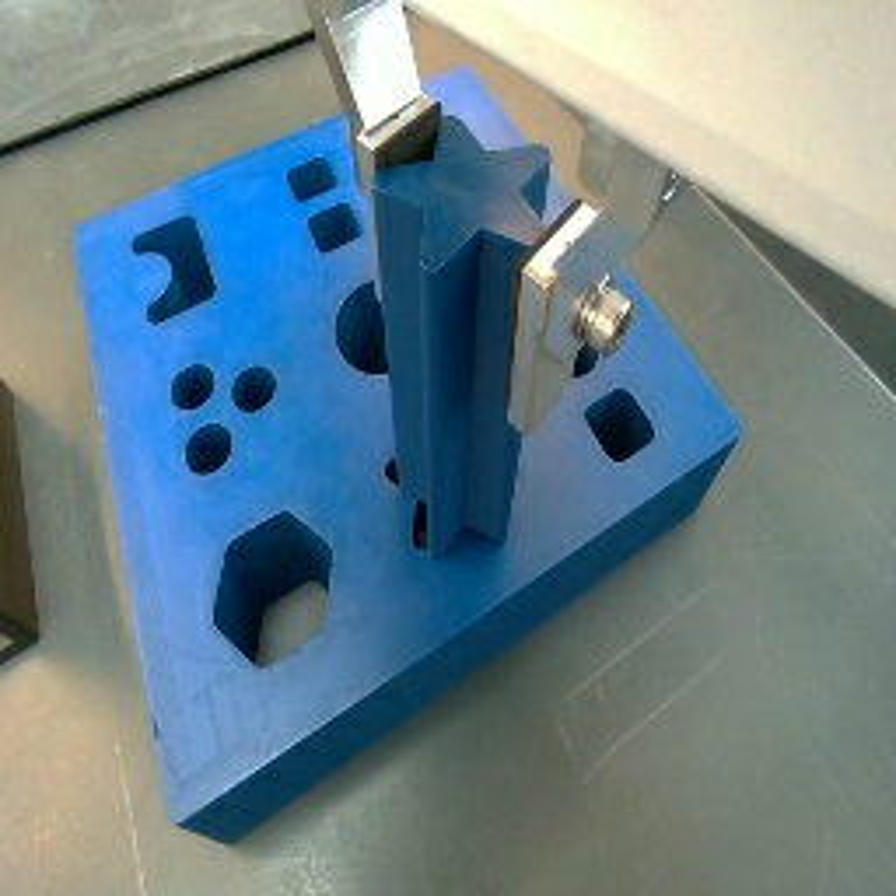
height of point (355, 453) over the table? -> 2.0 in
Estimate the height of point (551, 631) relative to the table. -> 0.0 in
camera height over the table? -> 9.0 in
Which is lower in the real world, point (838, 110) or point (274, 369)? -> Point (274, 369)
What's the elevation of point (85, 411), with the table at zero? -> 0.0 in
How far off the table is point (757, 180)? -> 7.3 in
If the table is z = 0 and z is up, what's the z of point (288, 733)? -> 1.9 in
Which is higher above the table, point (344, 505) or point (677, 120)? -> Point (677, 120)
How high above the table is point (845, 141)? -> 7.6 in
